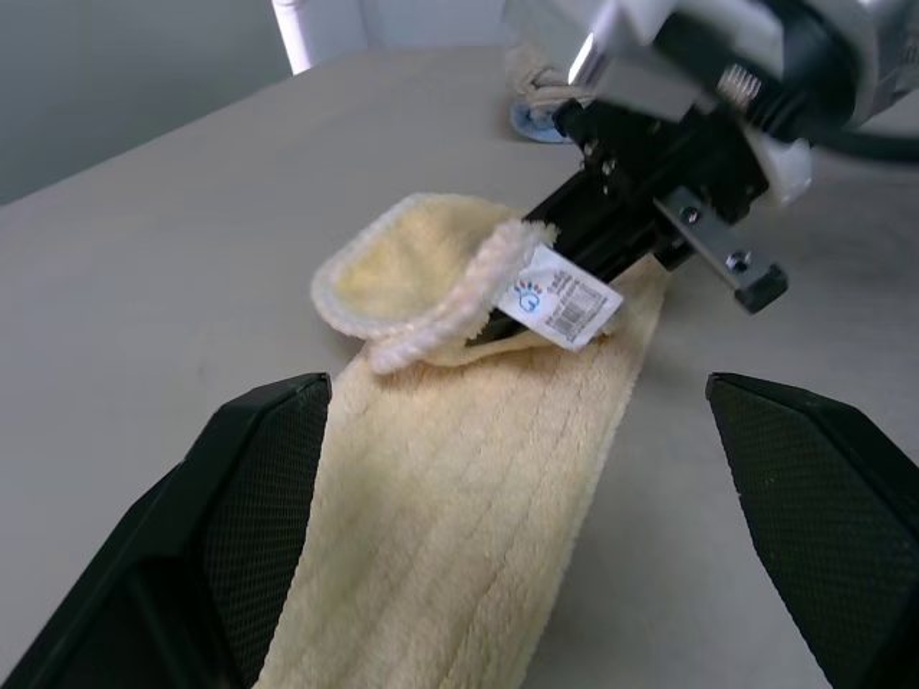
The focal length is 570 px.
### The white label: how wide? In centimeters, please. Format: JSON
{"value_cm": 3.3}

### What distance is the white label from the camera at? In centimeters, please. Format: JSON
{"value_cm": 19.2}

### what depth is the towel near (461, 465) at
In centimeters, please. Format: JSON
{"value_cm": 19.6}

